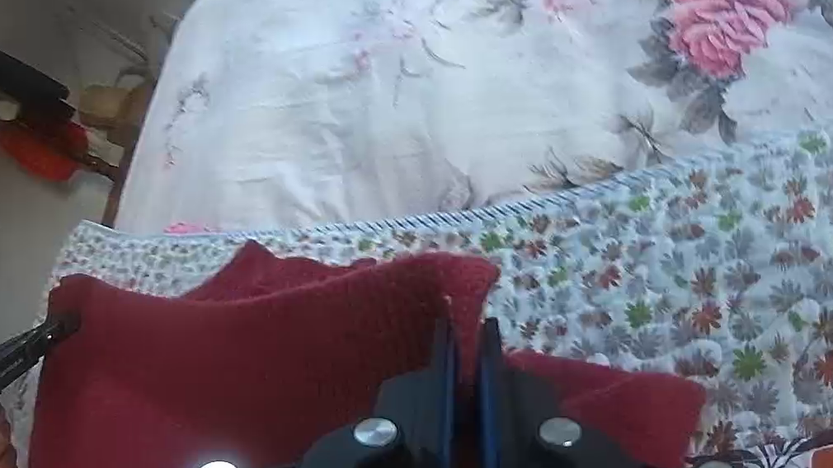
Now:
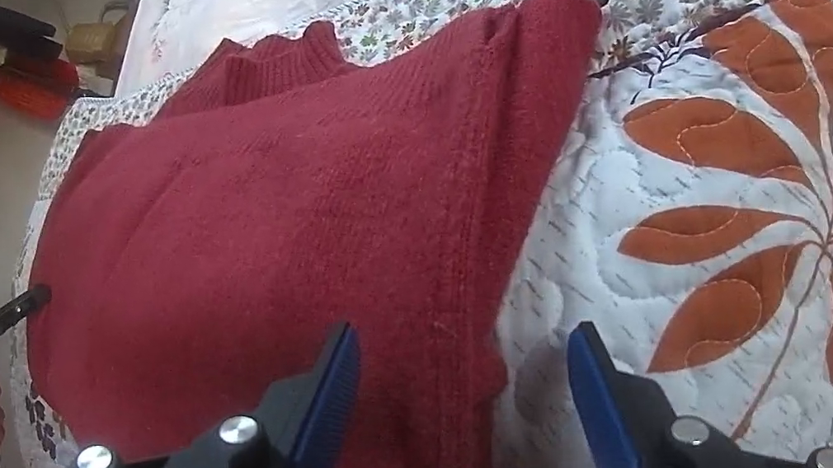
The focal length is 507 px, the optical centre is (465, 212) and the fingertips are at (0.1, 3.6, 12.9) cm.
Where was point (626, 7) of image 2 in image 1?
[737, 389]
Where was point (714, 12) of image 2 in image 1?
[830, 425]
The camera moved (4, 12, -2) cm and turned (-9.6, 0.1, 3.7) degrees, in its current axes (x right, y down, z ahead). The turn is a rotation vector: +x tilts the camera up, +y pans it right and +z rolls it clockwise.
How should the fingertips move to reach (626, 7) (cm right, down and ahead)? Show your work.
In image 1: (737, 389)
Lens distortion: too large to triangulate
Estimated depth ≈ 19.5 cm
Right of the camera ≈ 6.8 cm
Down from the camera ≈ -8.7 cm
Offset = (right, down, depth) - fingertips = (6.8, -8.7, 19.5) - (0.1, 3.6, 12.9) = (6.7, -12.3, 6.6) cm
Between the fingers? no
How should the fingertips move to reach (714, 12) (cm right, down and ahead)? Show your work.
In image 1: (830, 425)
Lens distortion: too large to triangulate
Estimated depth ≈ 16.4 cm
Right of the camera ≈ 9.4 cm
Down from the camera ≈ -7.5 cm
Offset = (right, down, depth) - fingertips = (9.4, -7.5, 16.4) - (0.1, 3.6, 12.9) = (9.3, -11.1, 3.5) cm
Between the fingers? no
